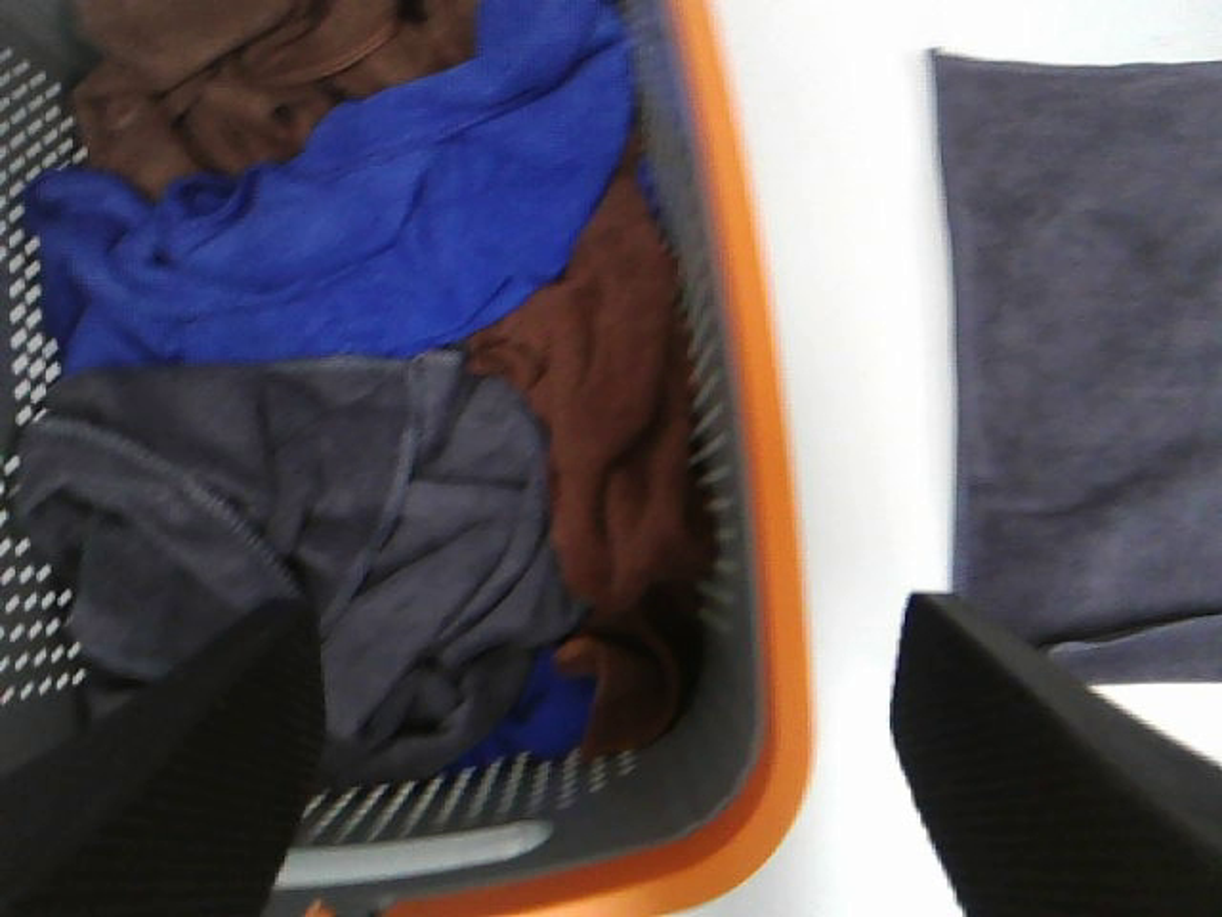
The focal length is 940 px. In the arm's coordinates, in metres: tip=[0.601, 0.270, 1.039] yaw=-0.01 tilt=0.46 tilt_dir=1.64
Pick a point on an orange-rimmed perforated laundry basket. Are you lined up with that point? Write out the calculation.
Orange-rimmed perforated laundry basket: pixel (655, 830)
Going straight down, the gripper lands at: (618, 564)
Gap right in the picture ≈ 0.011 m
Gap up in the picture ≈ -0.064 m
Picture right, in the arm's axes = (cos(yaw), sin(yaw)) = (cos(-0.01), sin(-0.01)) = (1.000, -0.010)
Picture up, in the arm's axes = (-sin(yaw), cos(yaw)) = (0.010, 1.000)
Move = gap right · picture right + gap up · picture up = 0.011 · (1.000, -0.010) + (-0.064) · (0.010, 1.000) = (0.010, -0.064) m
Target = tip + move = (0.601, 0.270) + (0.010, -0.064) = (0.611, 0.206) m
Length of the move = √(0.010² + (-0.064)²) = 0.065 m
Lined up (within 0.02 m)? 0.065 ≥ 0.02, so no
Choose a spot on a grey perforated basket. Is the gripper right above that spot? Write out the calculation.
Grey perforated basket: pixel (516, 820)
Going straight down, the gripper lands at: (618, 564)
Gap right in the picture ≈ -0.031 m
Gap up in the picture ≈ -0.078 m
Picture right, in the arm's axes = (cos(yaw), sin(yaw)) = (cos(-0.01), sin(-0.01)) = (1.000, -0.010)
Picture up, in the arm's axes = (-sin(yaw), cos(yaw)) = (0.010, 1.000)
Move = gap right · picture right + gap up · picture up = -0.031 · (1.000, -0.010) + (-0.078) · (0.010, 1.000) = (-0.032, -0.078) m
Target = tip + move = (0.601, 0.270) + (-0.032, -0.078) = (0.569, 0.192) m
Length of the move = √((-0.032)² + (-0.078)²) = 0.084 m
Lined up (within 0.02 m)? 0.084 ≥ 0.02, so no
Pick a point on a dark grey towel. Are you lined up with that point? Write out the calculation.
Dark grey towel: pixel (375, 488)
Going straight down, the gripper lands at: (618, 564)
Gap right in the picture ≈ -0.100 m
Gap up in the picture ≈ 0.027 m
Picture right, in the arm's axes = (cos(yaw), sin(yaw)) = (cos(-0.01), sin(-0.01)) = (1.000, -0.010)
Picture up, in the arm's axes = (-sin(yaw), cos(yaw)) = (0.010, 1.000)
Move = gap right · picture right + gap up · picture up = -0.100 · (1.000, -0.010) + 0.027 · (0.010, 1.000) = (-0.100, 0.028) m
Target = tip + move = (0.601, 0.270) + (-0.100, 0.028) = (0.501, 0.298) m
Length of the move = √((-0.100)² + 0.028²) = 0.104 m
Lined up (within 0.02 m)? 0.104 ≥ 0.02, so no
